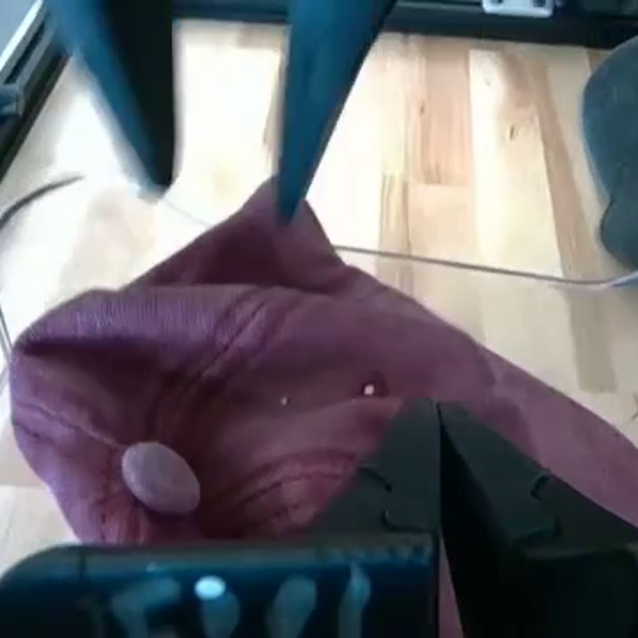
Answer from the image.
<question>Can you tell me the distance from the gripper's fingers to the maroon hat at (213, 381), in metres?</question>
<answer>0.054 m.</answer>
